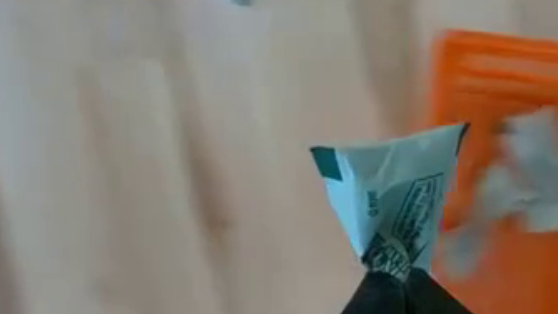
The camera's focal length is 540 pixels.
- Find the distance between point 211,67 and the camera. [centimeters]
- Point 211,67 sits about 26.3 cm away.
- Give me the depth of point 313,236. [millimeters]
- Somewhere near 260 mm.
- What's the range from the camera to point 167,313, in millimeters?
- Maybe 261 mm.
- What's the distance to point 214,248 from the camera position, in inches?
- 10.3 in from the camera.
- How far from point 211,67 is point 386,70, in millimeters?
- Straight line: 82 mm.
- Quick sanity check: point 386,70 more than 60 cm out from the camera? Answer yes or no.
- No.
